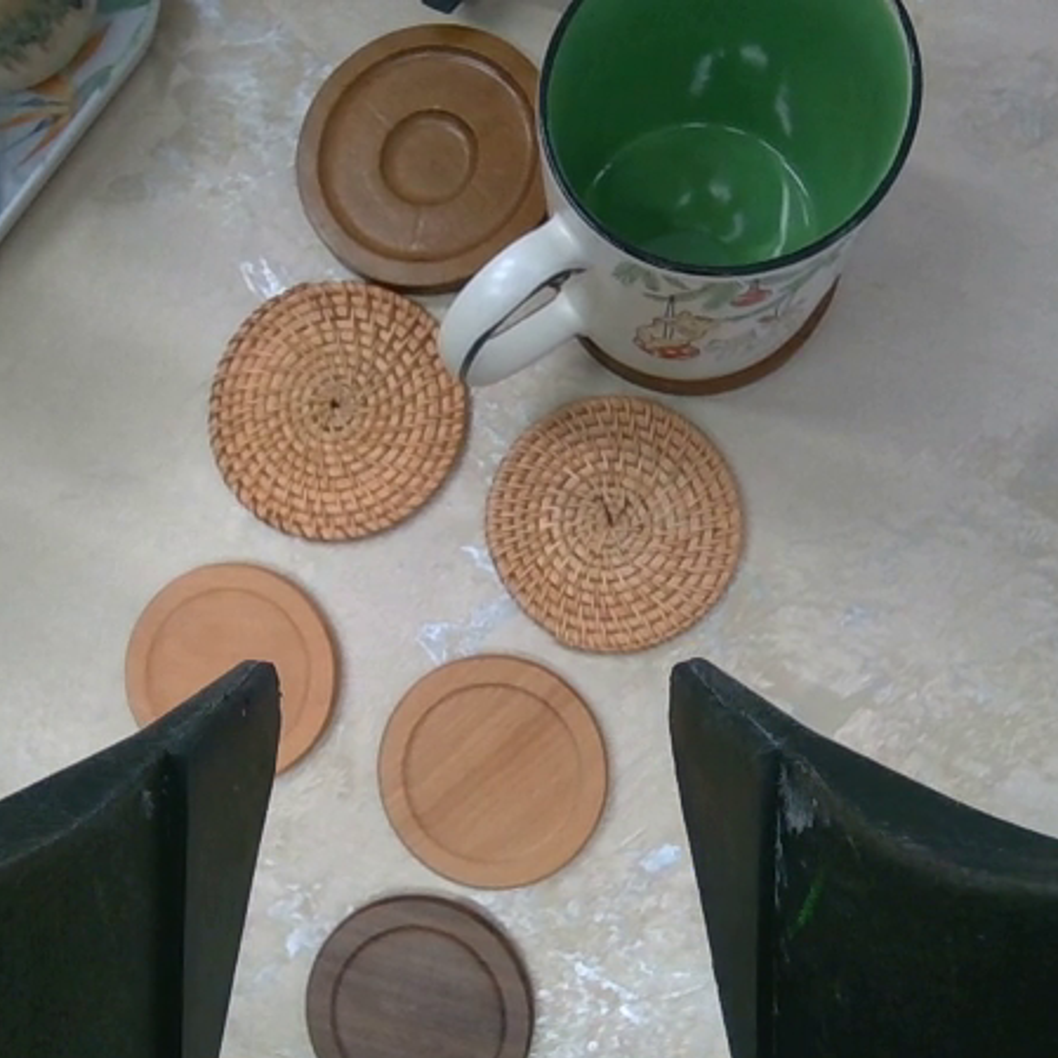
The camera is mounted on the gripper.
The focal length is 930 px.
How far is it from the brown coaster located at <335, 413> over to the green mug located at <724, 135> (cm)? Tell me briefly.
=> roughly 18.0cm
